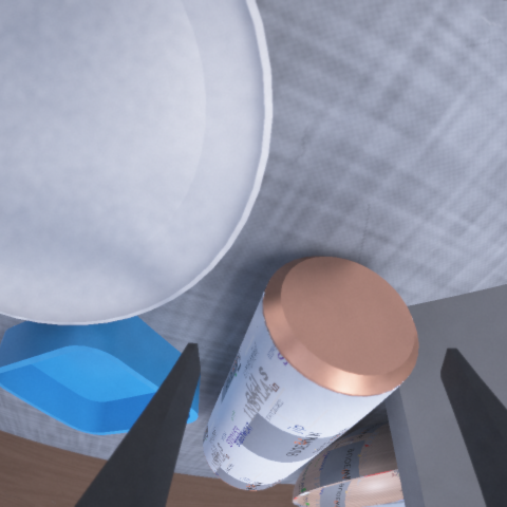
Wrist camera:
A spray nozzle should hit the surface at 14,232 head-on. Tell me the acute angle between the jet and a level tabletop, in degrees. 90°
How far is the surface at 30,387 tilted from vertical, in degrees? 0°
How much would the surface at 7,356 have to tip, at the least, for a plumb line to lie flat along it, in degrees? 0°
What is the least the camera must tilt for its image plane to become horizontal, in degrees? 44°
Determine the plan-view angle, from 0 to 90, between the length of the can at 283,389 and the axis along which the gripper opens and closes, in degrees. 73°
